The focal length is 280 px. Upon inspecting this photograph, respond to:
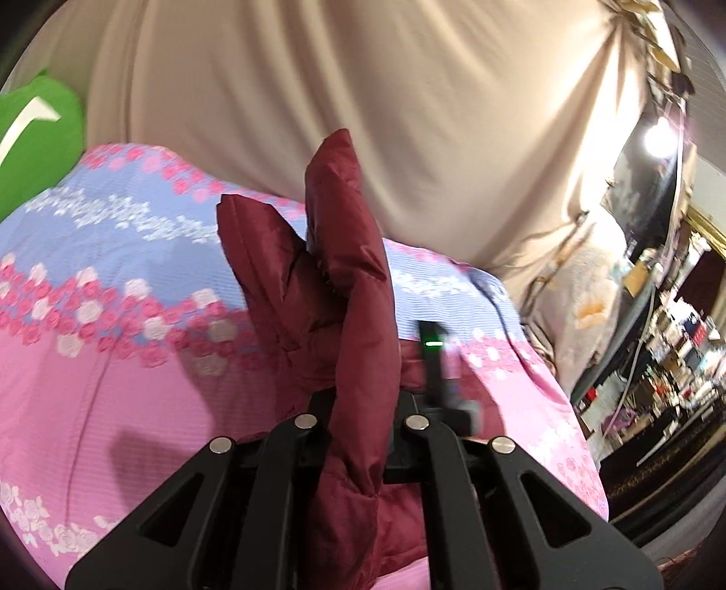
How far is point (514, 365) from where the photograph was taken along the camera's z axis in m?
0.592

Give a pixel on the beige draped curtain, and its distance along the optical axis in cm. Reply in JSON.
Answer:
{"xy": [318, 114], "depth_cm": 39.4}

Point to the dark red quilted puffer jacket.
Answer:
[345,291]

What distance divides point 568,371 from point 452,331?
42.6 centimetres

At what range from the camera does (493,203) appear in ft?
2.022

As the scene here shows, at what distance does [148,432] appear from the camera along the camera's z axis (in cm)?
17.1

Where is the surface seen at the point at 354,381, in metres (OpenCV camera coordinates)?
(-0.002, 0.025, 0.081)

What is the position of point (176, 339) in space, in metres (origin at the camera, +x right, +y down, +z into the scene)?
(-0.209, 0.047, 0.263)

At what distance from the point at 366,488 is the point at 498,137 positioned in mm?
639

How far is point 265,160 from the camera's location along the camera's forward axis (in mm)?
450

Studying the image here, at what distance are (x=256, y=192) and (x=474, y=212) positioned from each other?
50.9 centimetres

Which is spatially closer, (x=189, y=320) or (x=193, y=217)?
(x=189, y=320)

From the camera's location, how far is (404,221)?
2.031ft

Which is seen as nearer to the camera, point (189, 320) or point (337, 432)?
point (337, 432)

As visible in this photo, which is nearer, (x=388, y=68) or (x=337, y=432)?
(x=337, y=432)

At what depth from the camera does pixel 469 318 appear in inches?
24.15

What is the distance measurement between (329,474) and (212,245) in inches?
16.45

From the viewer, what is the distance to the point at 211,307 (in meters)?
0.325

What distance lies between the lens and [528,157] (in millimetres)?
518
